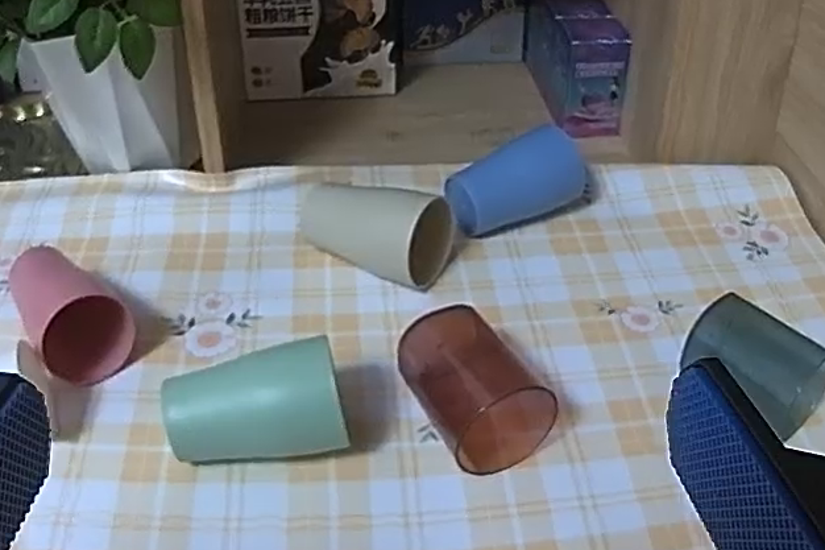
[request] Measure the beige cup at pixel 381,232 for me, longest side. A rough figure will do.
[reply] About 126 mm
[request] teleop here, will the beige cup at pixel 381,232 fit between the pads at 150 mm open? Yes or no?
[reply] Yes
[request] Give an estimate of the distance between the grey-green cup at pixel 759,360 and the brown translucent cup at pixel 477,389. A rough figure will do.
[reply] About 188 mm
[request] How far is the brown translucent cup at pixel 477,389 from where the picture was taken? A rough figure will do.
[reply] About 450 mm
[request] Estimate the true distance between the green cup at pixel 253,400 and the blue cup at pixel 517,178. A rough figure will do.
[reply] About 304 mm
